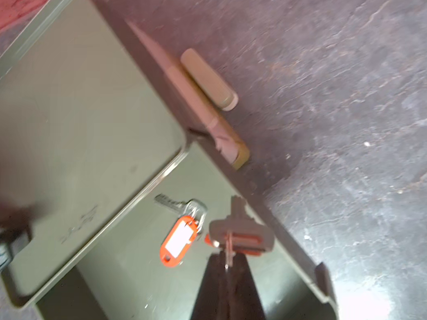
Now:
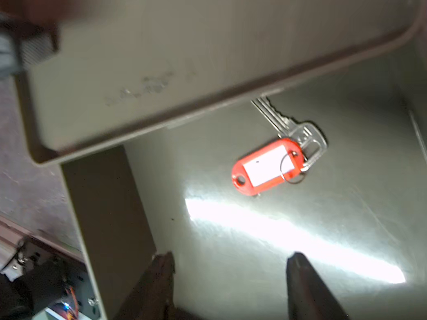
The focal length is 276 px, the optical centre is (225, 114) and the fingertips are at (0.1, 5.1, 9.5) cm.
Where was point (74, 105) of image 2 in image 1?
[39, 254]
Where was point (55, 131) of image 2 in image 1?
[27, 282]
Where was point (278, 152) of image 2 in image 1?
[181, 226]
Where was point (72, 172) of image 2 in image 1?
[45, 306]
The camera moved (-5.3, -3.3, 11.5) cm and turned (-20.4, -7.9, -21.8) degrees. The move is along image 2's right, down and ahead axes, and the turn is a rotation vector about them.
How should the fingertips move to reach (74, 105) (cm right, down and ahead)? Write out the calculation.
Match in image 1: (39, 254)
Lens distortion: small, but non-square pixels can throw off triangulation
Depth ≈ 15.0 cm
Right of the camera = (x - centre x) × depth / focal length = (74 - 225) × 15.0 / 276 = -8.2 cm
Down from the camera = (y - centre y) × depth / focal length = (105 - 114) × 15.0 / 276 = -0.5 cm
Offset = (right, down, depth) - fingertips = (-8.2, -0.5, 15.0) - (0.1, 5.1, 9.5) = (-8.3, -5.6, 5.5) cm
Between the fingers? no
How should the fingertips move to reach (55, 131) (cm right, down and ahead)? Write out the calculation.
Match in image 1: (27, 282)
Lens distortion: small, but non-square pixels can throw off triangulation
Depth ≈ 15.7 cm
Right of the camera = (x - centre x) × depth / focal length = (55 - 225) × 15.7 / 276 = -9.7 cm
Down from the camera = (y - centre y) × depth / focal length = (131 - 114) × 15.7 / 276 = 1.0 cm
Offset = (right, down, depth) - fingertips = (-9.7, 1.0, 15.7) - (0.1, 5.1, 9.5) = (-9.8, -4.1, 6.2) cm
Between the fingers? no
